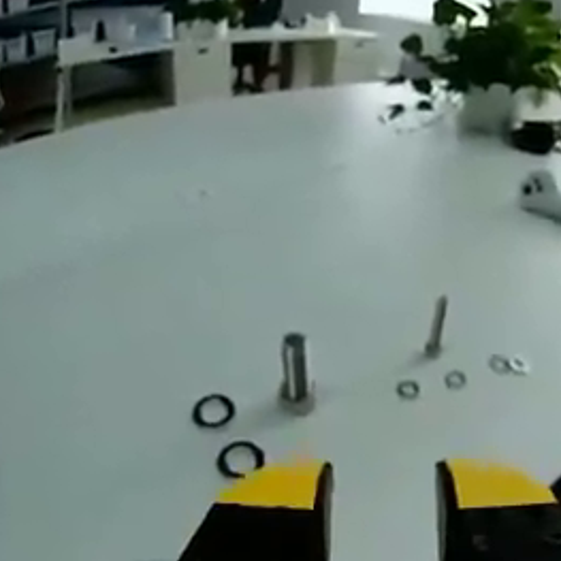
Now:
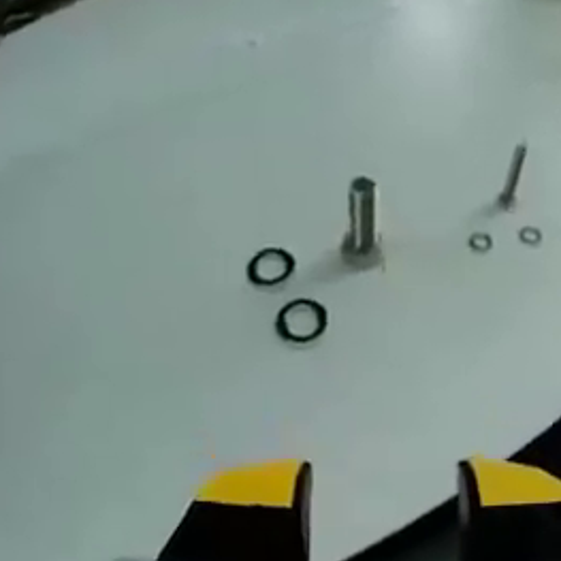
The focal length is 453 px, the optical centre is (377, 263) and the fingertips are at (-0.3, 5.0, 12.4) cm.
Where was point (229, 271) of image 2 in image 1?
[174, 413]
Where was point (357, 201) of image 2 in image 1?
[289, 354]
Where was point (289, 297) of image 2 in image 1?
[229, 439]
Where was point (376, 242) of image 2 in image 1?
[310, 390]
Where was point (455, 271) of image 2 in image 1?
[384, 416]
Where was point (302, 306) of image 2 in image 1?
[242, 448]
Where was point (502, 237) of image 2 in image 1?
[428, 383]
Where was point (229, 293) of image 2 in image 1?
[173, 432]
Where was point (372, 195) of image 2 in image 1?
[303, 348]
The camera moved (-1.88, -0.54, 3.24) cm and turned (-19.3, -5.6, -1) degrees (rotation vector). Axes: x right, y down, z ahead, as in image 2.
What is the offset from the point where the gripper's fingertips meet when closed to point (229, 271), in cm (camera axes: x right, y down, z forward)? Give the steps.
In image 1: (174, 413)
Lens distortion: too large to triangulate
Depth ≈ 32.5 cm
Right of the camera ≈ -11.1 cm
Down from the camera ≈ 0.7 cm
From the fingertips = (right, down, depth) - fingertips = (-11.1, 0.7, 32.5) - (-0.3, 5.0, 12.4) = (-10.8, -4.3, 20.1) cm
Would closing now pinch that exact spot? no
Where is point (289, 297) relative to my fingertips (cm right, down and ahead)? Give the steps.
In image 1: (229, 439)
Lens distortion: too large to triangulate
Depth ≈ 31.2 cm
Right of the camera ≈ -6.2 cm
Down from the camera ≈ 2.4 cm
From the fingertips = (right, down, depth) - fingertips = (-6.2, 2.4, 31.2) - (-0.3, 5.0, 12.4) = (-5.9, -2.6, 18.8) cm
Would closing now pinch that exact spot? no
